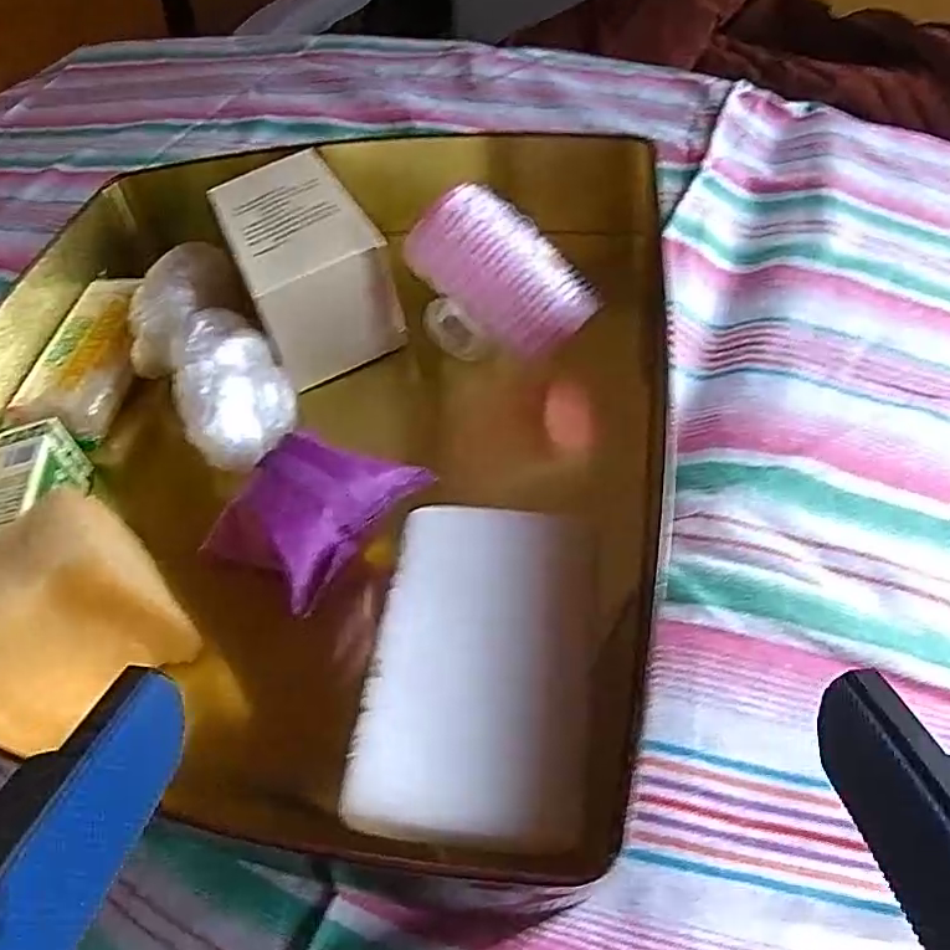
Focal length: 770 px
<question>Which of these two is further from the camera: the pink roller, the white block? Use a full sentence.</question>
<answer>Of the pink roller and the white block, the camera is farther from the pink roller.</answer>
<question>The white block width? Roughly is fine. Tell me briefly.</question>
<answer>Edge to edge, the white block spans 6 cm.</answer>
